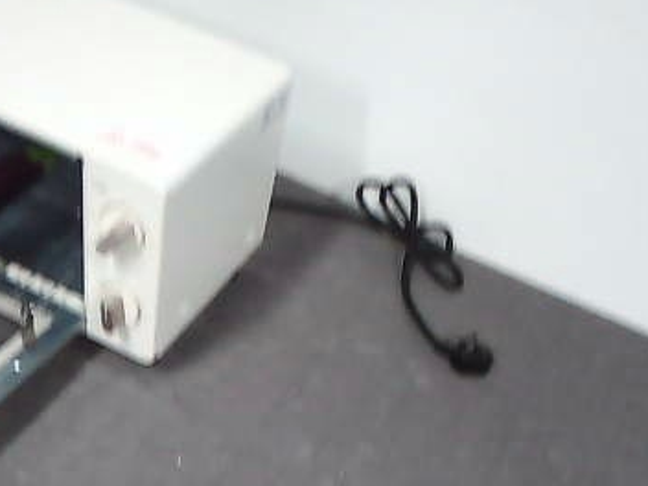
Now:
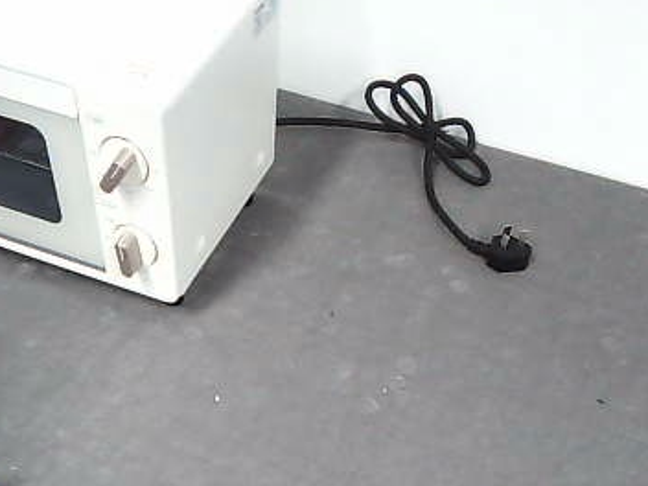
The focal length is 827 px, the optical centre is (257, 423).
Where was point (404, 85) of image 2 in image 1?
[393, 190]
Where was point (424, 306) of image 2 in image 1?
[387, 397]
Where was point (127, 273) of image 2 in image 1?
[108, 327]
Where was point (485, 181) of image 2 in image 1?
[457, 287]
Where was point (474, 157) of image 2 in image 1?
[449, 263]
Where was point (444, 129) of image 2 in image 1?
[426, 236]
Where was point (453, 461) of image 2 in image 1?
out of view
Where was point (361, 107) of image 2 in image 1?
[350, 201]
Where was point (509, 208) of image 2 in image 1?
[477, 316]
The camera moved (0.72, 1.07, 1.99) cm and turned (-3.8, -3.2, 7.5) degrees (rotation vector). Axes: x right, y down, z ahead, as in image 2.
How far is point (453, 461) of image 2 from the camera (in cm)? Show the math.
In image 1: out of view, so can't triangulate
Estimated depth ≈ 61.8 cm
